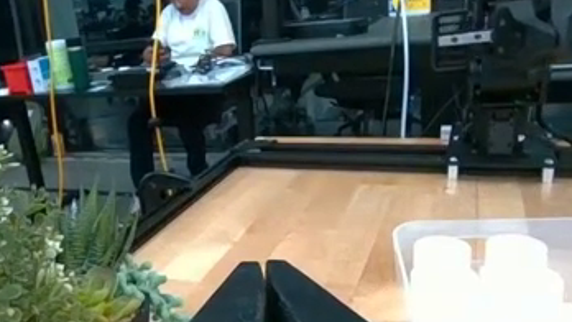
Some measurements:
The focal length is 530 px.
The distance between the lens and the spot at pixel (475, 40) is two feet.
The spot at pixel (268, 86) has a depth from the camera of four feet.
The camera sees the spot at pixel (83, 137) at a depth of twelve feet.
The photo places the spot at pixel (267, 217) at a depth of two feet.
